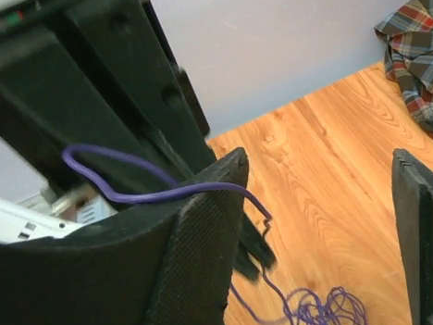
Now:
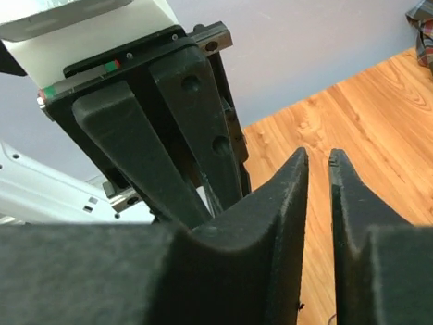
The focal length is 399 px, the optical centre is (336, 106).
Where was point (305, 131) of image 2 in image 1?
[270, 145]
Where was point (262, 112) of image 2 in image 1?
[226, 125]
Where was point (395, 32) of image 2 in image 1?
[364, 46]
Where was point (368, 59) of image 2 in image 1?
[336, 72]
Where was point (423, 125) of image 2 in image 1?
[390, 141]
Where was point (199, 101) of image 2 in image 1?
moved
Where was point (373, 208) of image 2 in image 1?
on the gripper
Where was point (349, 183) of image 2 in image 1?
on the gripper
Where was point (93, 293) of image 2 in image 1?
on the gripper
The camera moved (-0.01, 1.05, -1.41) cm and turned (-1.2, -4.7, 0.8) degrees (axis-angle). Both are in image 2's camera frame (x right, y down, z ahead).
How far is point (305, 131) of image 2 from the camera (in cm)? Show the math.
In image 1: (270, 145)
Lens distortion: small
Corrected for the turn = (270, 145) rotated by (1.2, 4.7, -0.8) degrees = (304, 137)
Shift in y = 137 - 131 = 6 px, too small to triangulate
Estimated depth ~ 73.1 cm
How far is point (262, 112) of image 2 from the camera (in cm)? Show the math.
In image 1: (226, 125)
Lens distortion: small
Corrected for the turn = (226, 125) rotated by (1.2, 4.7, -0.8) degrees = (261, 118)
Shift in y = 118 - 112 = 6 px, too small to triangulate
Estimated depth ~ 83.3 cm
